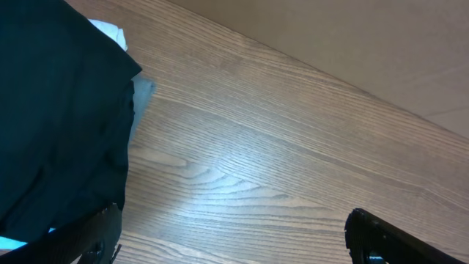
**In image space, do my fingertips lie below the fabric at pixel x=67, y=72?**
yes

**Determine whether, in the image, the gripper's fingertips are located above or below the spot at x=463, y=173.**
below

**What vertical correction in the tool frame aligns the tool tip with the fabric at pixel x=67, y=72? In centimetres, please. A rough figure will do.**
up 3 centimetres

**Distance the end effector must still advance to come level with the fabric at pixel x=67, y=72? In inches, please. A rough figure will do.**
6 inches

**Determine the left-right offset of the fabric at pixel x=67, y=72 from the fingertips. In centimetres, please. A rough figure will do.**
left 15 centimetres

